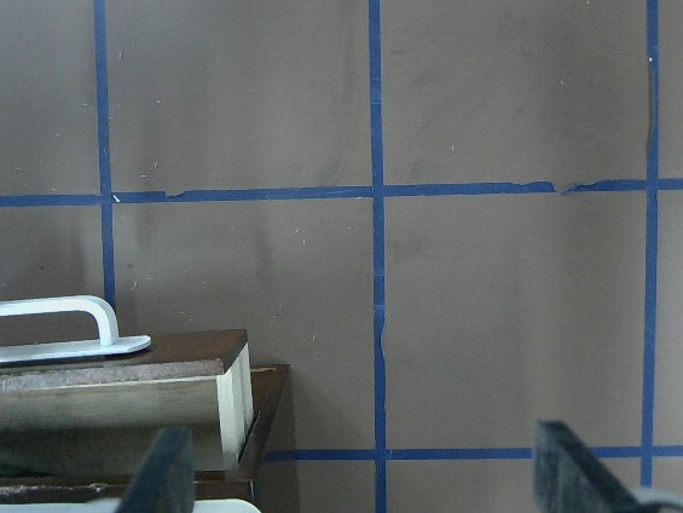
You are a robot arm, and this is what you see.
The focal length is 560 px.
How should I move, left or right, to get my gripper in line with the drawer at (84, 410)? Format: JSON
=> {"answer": "left"}
